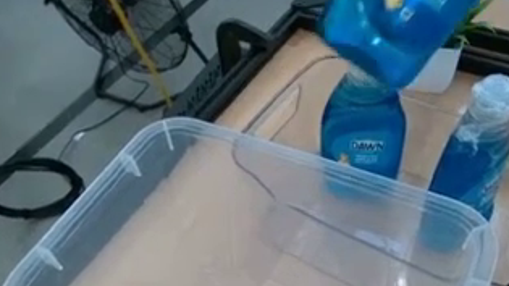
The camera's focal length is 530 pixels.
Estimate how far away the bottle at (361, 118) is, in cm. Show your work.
True size ~ 7.2 cm
Opposite edges: (325, 108), (405, 132)
Size in pixels = sqrt((405 - 325)**2 + (132 - 108)**2) = 84 px
Depth = focal length * true size / size in pixels = 530 * 7.2 / 84 = 45.4 cm
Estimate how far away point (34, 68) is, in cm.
217.9
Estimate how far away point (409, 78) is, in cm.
32.0
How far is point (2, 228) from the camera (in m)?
1.636
